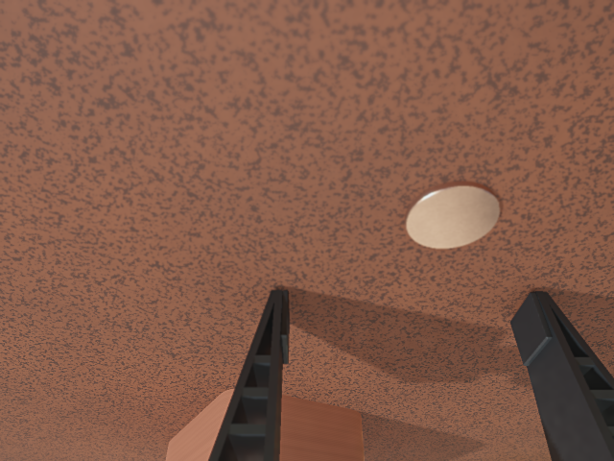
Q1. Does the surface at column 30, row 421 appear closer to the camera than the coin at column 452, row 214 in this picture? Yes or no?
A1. No.

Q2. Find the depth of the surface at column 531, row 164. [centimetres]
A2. 9.6 centimetres.

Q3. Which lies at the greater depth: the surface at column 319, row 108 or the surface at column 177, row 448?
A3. The surface at column 177, row 448.

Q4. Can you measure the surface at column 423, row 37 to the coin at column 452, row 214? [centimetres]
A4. 4.3 centimetres.

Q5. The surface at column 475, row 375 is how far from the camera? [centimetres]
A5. 17.6 centimetres.

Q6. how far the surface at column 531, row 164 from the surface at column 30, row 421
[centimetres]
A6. 23.4 centimetres.

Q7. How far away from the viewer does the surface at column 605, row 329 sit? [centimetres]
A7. 14.9 centimetres.

